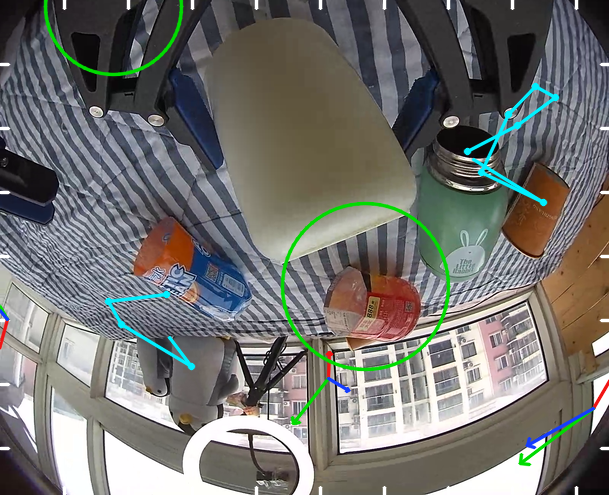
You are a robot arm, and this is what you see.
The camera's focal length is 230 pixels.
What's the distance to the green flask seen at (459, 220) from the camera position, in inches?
5.2
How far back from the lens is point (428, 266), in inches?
7.7
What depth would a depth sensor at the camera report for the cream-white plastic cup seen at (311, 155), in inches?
2.8
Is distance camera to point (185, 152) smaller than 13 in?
Yes.
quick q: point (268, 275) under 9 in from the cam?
No.
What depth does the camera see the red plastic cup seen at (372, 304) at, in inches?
9.0
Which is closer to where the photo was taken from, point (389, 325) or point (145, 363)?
point (389, 325)
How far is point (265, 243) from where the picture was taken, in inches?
3.1
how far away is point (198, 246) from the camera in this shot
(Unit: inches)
8.4
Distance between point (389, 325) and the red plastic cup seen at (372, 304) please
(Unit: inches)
1.7
